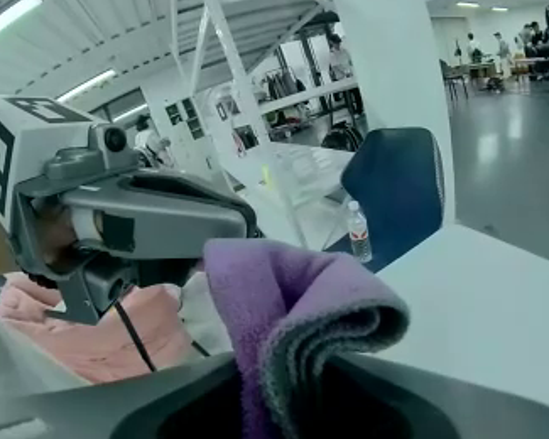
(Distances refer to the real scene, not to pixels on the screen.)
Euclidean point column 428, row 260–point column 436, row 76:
73.7 centimetres
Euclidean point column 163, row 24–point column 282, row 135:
290.8 centimetres
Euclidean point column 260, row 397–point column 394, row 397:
4.8 centimetres
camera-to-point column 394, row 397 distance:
6.3 centimetres
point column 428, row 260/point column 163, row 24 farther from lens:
Point column 163, row 24
